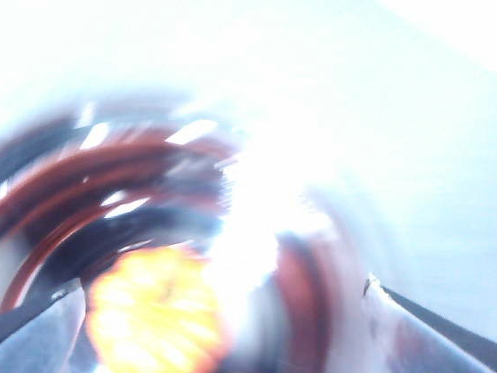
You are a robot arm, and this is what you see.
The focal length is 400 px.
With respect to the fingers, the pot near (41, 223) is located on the left.
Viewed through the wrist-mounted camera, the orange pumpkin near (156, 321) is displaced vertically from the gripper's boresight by 5.7cm down.
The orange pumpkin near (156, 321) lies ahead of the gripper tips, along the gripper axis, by 6.0cm.
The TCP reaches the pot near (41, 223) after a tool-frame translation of 11.6cm left, 2.7cm down and 12.1cm forward.
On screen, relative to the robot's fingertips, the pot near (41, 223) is higher.
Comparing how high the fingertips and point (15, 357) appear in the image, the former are higher.
